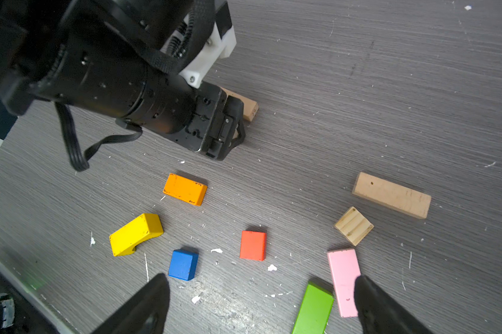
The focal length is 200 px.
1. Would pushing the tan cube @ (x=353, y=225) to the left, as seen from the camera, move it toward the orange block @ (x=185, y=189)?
yes
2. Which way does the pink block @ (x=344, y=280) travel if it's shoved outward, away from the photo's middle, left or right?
right
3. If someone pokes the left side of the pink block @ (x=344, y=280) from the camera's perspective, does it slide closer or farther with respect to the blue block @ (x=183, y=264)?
farther
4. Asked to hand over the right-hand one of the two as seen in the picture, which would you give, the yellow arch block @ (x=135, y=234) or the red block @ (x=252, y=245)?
the red block
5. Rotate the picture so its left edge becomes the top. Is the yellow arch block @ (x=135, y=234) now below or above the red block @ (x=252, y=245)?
above
